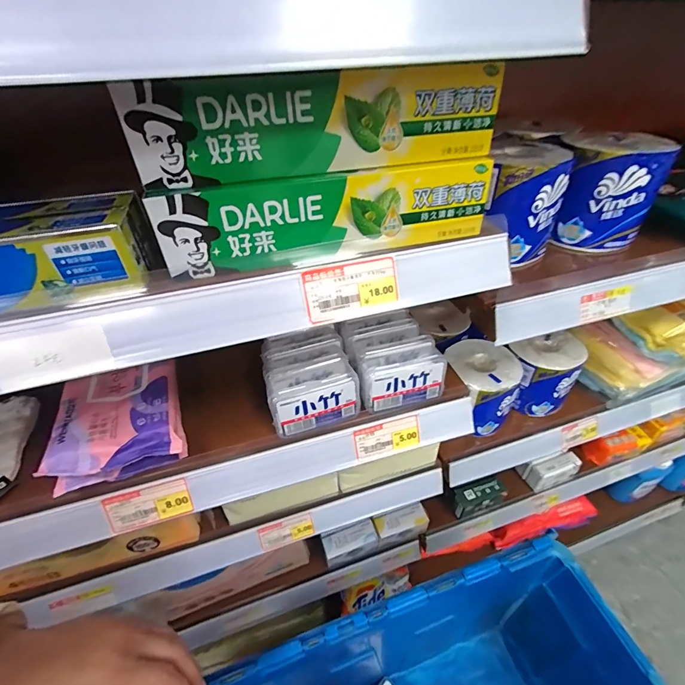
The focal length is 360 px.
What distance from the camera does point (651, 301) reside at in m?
0.390

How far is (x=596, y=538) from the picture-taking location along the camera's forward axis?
106.3 cm

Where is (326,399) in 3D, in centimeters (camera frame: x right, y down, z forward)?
(-1.5, 5.4, 34.1)

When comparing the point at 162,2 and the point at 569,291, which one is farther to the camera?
the point at 569,291

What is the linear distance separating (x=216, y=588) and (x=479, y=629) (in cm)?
46.4

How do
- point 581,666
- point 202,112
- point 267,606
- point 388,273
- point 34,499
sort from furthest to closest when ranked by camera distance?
point 267,606, point 581,666, point 34,499, point 388,273, point 202,112

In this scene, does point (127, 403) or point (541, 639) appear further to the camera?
point (541, 639)

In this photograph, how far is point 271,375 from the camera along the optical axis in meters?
0.353

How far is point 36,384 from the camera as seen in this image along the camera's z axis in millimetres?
228

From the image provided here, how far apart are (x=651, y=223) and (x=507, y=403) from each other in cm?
28.0

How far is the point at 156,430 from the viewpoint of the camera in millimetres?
325

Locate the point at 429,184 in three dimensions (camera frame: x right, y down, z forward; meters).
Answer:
(0.062, -0.112, 0.255)

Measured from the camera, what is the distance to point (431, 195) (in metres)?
0.260

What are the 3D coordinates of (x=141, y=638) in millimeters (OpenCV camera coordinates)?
(-150, 220, 268)

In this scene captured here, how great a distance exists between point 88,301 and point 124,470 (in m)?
0.173

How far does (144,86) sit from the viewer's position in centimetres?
18.9

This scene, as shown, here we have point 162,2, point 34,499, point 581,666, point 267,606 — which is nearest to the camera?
point 162,2

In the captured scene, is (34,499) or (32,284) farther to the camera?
(34,499)

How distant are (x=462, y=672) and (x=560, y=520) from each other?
562 millimetres

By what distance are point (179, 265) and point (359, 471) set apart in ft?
1.125

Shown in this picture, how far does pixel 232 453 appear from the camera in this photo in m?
0.343

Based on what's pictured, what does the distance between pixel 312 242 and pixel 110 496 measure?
0.285 meters

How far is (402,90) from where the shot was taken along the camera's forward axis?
223mm
